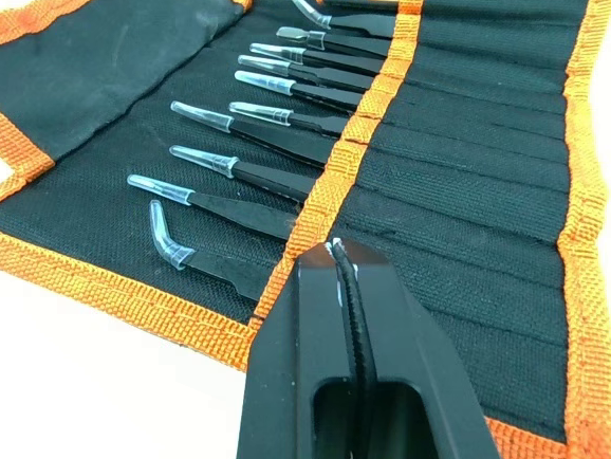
Is point (395, 165) nearer to the point the photo was taken from than point (47, 262)? True or false?
=> False.
Which is further off, point (132, 291) or the orange inner strip at (363, 117)?
=> The orange inner strip at (363, 117).
between point (14, 290) and point (203, 181) which is further from camera
=> Point (203, 181).
Where along the depth axis is point (493, 173), counting from the camera? In millimetres, please. Don't use digits.
=> One hundred twenty-two millimetres.
what is distance of point (93, 131) to the camera
In millimetres, please. Don't use digits.
=> One hundred forty millimetres.
Q: distance between point (93, 131) and the orange inner strip at (363, 117)? In millimetres, please. Don't use digits.
=> Ninety-three millimetres.
